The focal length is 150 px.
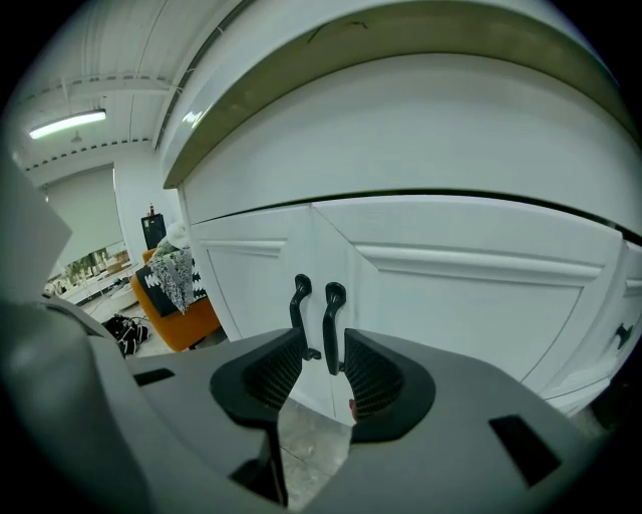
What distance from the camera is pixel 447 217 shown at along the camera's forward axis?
0.231 ft

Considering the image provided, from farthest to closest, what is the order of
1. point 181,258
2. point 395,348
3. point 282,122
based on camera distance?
point 181,258, point 282,122, point 395,348

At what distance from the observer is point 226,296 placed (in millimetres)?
269

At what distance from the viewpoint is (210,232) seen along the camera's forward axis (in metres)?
0.21

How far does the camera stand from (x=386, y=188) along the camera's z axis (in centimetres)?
8.3

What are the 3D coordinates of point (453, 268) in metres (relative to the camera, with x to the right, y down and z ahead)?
(0.084, 0.008, 0.077)

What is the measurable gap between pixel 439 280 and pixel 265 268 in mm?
167

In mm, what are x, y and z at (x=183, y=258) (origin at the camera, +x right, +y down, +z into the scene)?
(-561, 10, 493)

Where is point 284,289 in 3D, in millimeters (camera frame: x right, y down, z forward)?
(-41, 38, 165)

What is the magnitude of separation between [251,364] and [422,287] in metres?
0.11

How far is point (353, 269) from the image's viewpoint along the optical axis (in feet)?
0.37

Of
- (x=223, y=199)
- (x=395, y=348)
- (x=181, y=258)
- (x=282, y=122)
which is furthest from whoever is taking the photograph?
(x=181, y=258)

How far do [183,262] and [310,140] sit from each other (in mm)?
688

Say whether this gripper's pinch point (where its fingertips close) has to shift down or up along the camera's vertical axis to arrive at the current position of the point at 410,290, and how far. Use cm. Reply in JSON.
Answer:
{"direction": "up", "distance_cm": 2.9}

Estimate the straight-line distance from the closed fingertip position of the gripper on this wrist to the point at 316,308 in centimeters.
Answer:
4.1

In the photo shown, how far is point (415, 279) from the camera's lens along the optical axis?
0.302 feet

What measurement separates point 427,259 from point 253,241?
166 millimetres

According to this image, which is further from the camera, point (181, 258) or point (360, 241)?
point (181, 258)

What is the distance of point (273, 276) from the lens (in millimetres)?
168

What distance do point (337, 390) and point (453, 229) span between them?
270 millimetres

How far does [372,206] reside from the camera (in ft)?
0.30

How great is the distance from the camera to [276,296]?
0.18 m

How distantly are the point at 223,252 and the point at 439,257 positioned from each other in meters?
0.26

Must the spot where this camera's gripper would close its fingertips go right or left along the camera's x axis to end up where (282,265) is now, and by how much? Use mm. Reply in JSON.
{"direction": "left", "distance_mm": 32}

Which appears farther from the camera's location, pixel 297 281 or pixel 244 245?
pixel 244 245

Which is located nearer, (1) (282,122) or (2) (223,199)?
(1) (282,122)

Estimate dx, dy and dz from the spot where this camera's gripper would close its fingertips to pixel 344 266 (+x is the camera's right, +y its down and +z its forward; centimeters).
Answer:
(2.6, -4.5, 1.0)
